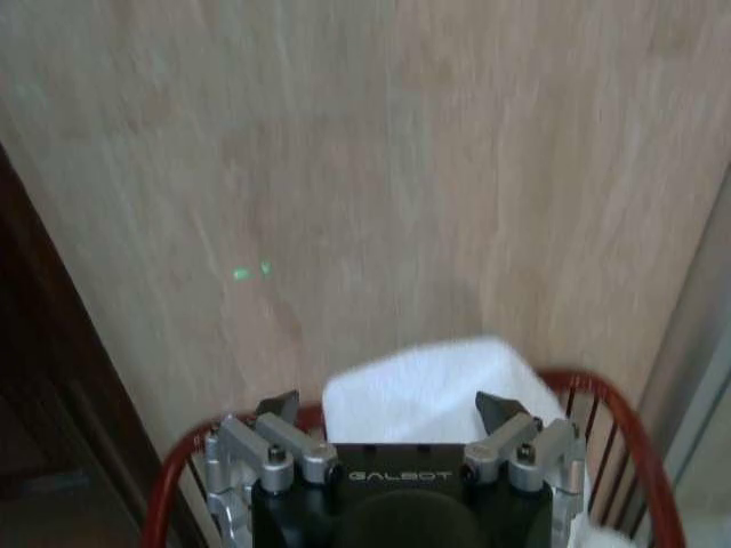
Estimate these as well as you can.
**Please tell me whether the point at column 569, row 333 or the point at column 75, row 73 is farther from the camera. Reply in plain English.**
The point at column 569, row 333, it's more distant.

**Which is further off, the point at column 77, row 101 or the point at column 219, row 317? Reply in plain English.**
Probably the point at column 219, row 317.

**Assess if the point at column 628, row 293 is at a larger distance from the camera than the point at column 82, row 332.**
Yes

**At what distance from the camera does the point at column 358, row 330 appear in mm? Reply in plain English.**
Depth: 322 millimetres.

**Length of the straight line joining the point at column 219, row 317 and the point at column 75, row 73 in mm? Reply in plain English.**
155 millimetres

**how far apart the point at column 569, row 333 and the point at column 358, row 330
(Unit: mm) Reply in plain English.**
Just about 193 millimetres.

**What's the spatial distance between the point at column 77, row 101 and the point at column 628, row 293 in mm? Reply in plain English.**
They're about 428 millimetres apart.

